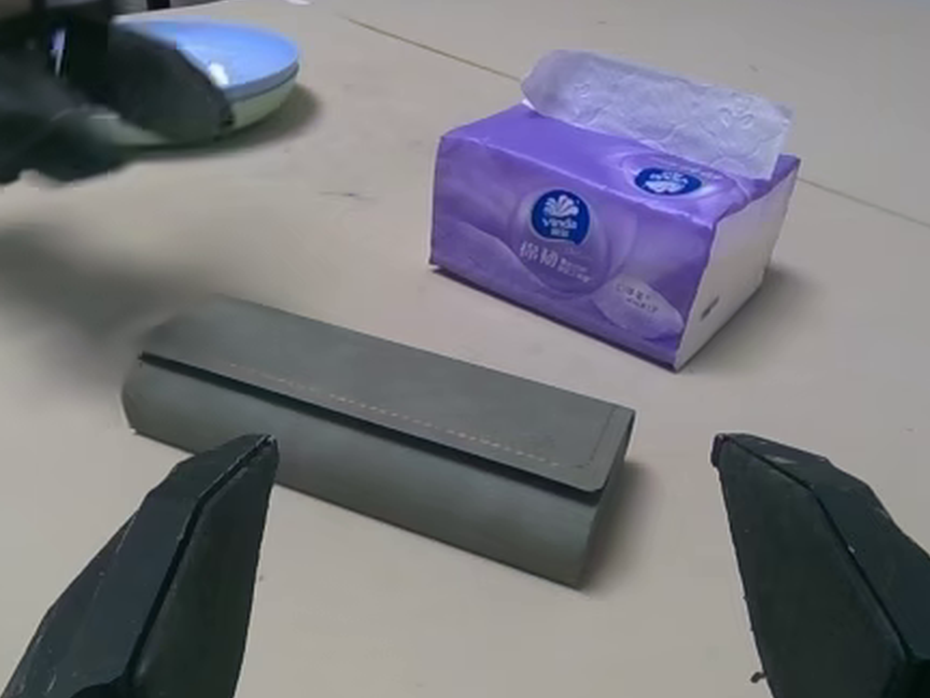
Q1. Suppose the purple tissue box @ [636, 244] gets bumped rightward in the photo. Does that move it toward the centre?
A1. No

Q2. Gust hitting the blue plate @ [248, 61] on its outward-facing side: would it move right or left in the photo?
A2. Right

